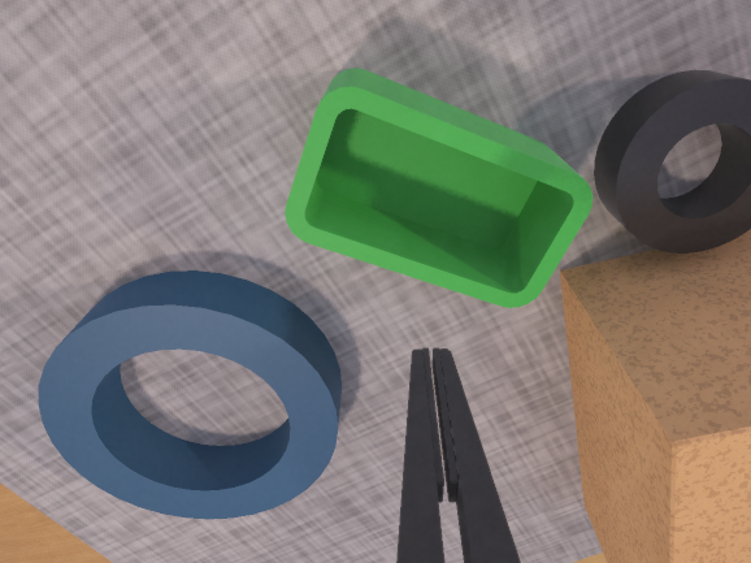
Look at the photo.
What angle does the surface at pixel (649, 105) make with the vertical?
Roughly 0 degrees.
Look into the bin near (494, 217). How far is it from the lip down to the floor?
Roughly 3.1 cm.
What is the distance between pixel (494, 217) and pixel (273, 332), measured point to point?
Roughly 9.0 cm.
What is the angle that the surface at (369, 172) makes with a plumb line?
Roughly 90 degrees.
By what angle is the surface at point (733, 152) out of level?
Roughly 90 degrees.
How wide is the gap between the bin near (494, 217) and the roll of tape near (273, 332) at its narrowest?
Roughly 4.4 cm.
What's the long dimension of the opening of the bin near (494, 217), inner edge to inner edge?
Roughly 7.3 cm.
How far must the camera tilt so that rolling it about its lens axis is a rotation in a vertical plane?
Roughly 59 degrees.
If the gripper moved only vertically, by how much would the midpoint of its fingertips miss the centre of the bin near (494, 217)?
Roughly 1.8 cm.
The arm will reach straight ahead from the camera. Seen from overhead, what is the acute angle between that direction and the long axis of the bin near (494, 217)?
Roughly 70 degrees.
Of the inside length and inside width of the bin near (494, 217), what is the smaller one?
Roughly 3.6 cm.
